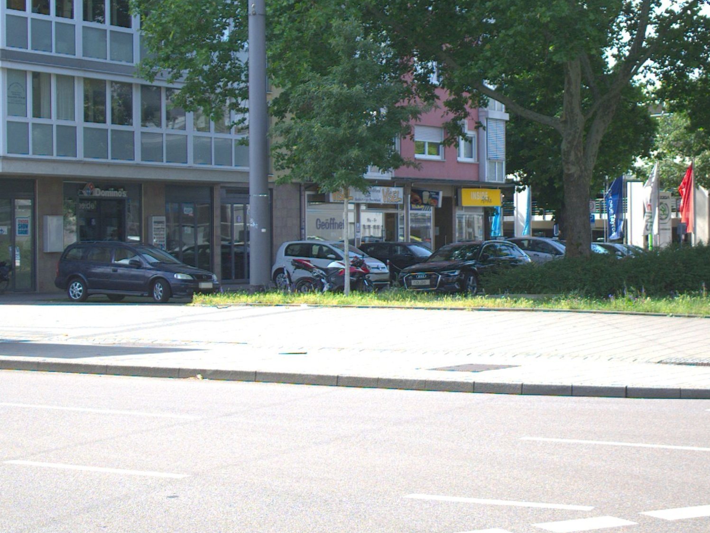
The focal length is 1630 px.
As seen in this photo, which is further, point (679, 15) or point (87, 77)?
point (87, 77)

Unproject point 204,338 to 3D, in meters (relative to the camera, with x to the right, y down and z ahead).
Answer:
(-2.31, 1.10, 24.91)

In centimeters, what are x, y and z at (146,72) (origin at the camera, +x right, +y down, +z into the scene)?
(-593, -547, 4601)

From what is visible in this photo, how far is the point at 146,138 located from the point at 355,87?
1416 cm

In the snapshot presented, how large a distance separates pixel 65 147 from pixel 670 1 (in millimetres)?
16837

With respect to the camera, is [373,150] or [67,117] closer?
[373,150]

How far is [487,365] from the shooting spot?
18.8 metres

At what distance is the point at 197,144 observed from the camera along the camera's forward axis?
48143mm

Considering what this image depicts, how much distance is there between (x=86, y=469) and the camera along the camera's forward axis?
1043 centimetres

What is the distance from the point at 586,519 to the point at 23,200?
37.1 m

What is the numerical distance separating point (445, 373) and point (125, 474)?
300 inches

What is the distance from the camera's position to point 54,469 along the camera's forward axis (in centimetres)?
1047

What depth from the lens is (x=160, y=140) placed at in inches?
1843

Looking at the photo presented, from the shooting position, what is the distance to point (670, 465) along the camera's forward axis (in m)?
10.4

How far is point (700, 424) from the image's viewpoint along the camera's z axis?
13.1 meters

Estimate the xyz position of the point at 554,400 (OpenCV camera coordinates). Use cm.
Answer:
(188, 126, 1535)

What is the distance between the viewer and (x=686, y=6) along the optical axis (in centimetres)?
4726

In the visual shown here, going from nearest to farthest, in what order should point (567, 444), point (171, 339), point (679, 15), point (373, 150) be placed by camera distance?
point (567, 444), point (171, 339), point (373, 150), point (679, 15)

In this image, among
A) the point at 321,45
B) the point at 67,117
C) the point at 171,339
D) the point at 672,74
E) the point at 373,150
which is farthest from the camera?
the point at 672,74

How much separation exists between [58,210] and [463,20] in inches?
487

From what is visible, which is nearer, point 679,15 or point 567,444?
point 567,444

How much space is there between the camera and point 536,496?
361 inches

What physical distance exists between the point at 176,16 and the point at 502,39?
330 inches
